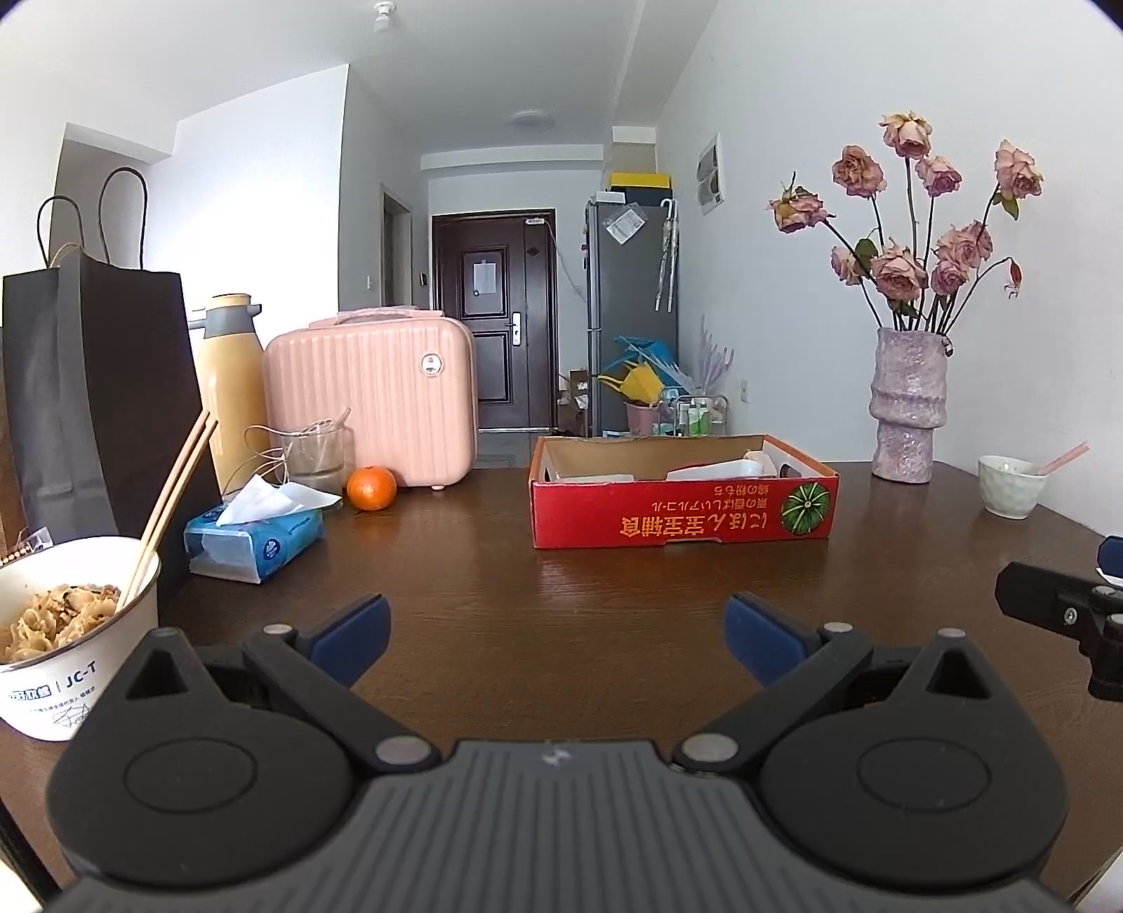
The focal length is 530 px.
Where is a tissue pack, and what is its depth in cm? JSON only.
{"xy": [247, 553], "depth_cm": 42.5}
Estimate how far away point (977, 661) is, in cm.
6.7
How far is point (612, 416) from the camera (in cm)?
329.7
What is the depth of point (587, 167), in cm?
435.5
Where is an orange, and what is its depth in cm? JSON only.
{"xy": [372, 489], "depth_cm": 62.7}
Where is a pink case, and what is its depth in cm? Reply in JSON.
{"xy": [395, 366], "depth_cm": 66.4}
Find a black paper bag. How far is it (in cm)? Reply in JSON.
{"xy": [134, 362], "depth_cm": 37.0}
